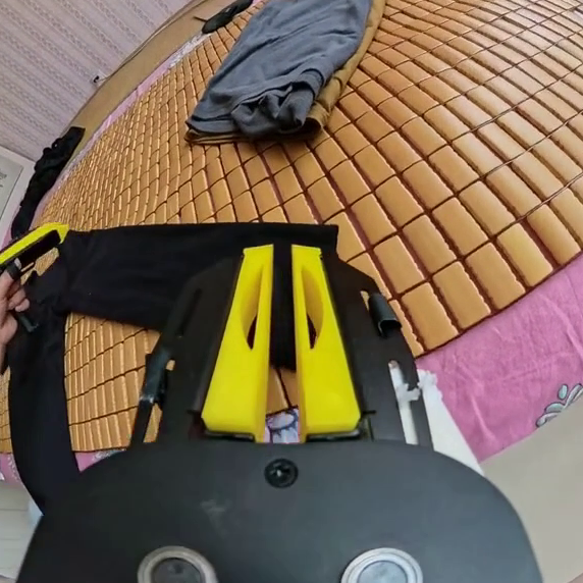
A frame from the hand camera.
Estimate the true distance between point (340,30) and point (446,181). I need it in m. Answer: About 0.291 metres apart.
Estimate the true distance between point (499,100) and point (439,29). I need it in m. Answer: About 0.168 metres apart.
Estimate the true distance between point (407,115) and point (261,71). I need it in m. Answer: About 0.251 metres apart.
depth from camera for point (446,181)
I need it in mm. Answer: 205 millimetres or so.
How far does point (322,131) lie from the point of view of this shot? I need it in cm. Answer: I'd say 28.5 centimetres.
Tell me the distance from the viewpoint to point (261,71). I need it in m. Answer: Close to 0.346 metres.
